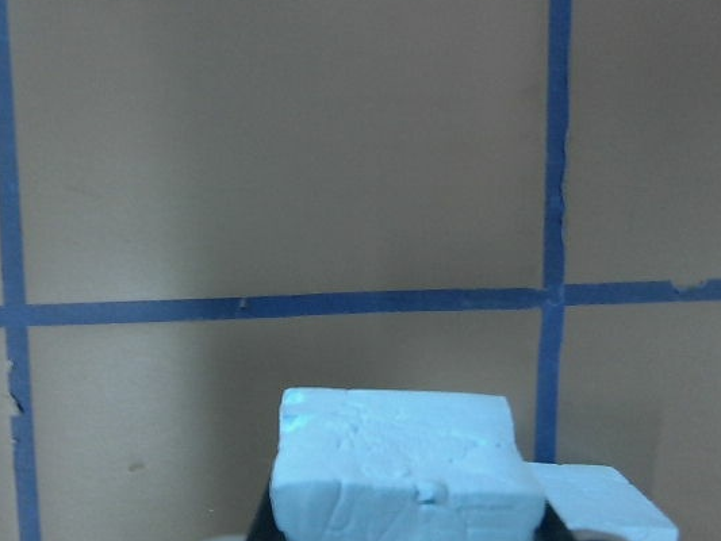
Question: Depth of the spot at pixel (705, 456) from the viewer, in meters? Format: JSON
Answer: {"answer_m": 0.296}

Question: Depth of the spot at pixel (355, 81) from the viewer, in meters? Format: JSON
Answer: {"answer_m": 0.273}

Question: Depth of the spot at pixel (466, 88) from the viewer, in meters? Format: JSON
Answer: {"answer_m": 0.275}

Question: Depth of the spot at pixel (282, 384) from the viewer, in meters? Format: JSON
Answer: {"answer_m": 0.284}

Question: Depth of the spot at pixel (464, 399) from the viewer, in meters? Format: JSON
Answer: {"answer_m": 0.175}

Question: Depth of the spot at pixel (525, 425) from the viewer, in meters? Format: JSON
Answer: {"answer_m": 0.291}

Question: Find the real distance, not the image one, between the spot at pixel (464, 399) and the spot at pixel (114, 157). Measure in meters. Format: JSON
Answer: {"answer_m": 0.187}

